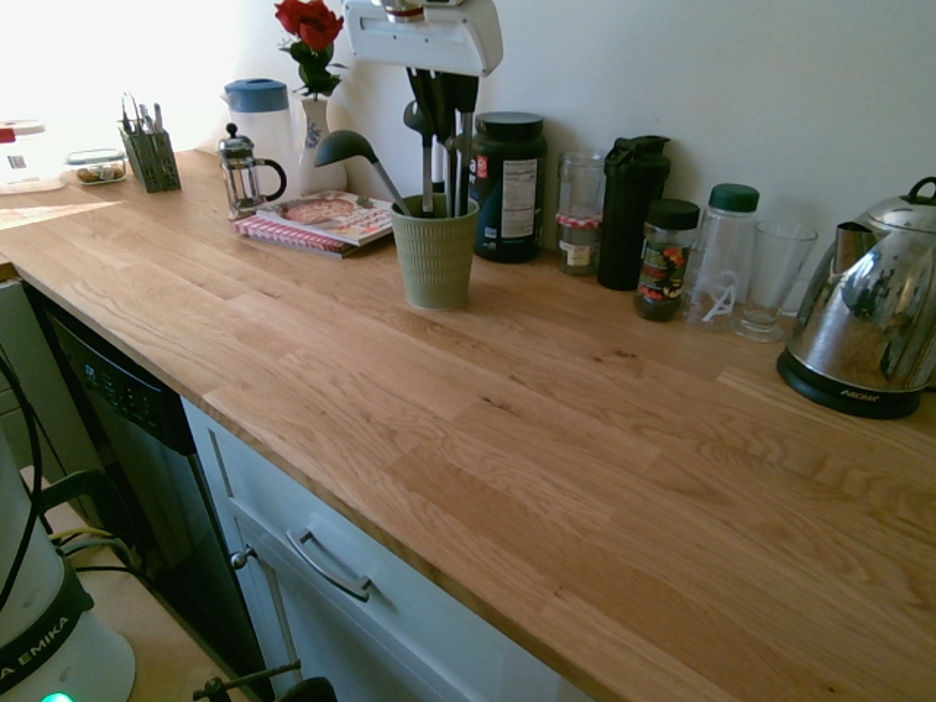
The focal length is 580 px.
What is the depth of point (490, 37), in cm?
61.5
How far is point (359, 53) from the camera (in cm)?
71.3
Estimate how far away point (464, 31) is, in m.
0.61
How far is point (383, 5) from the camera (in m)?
0.61
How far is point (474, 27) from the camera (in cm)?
59.5
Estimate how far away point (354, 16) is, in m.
0.68
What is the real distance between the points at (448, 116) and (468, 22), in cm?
15.1
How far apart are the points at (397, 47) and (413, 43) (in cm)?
2.7
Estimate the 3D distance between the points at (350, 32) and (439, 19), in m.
0.14
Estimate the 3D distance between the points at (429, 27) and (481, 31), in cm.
6.9
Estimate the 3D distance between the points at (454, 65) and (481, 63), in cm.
4.0
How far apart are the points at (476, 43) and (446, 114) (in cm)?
13.1
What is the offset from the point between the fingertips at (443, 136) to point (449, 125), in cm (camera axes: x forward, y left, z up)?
-1.5, -0.8, 1.0
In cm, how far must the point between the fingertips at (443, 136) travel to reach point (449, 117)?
2.9
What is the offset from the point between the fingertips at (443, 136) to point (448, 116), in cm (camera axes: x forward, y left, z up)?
-2.7, -0.7, 1.6
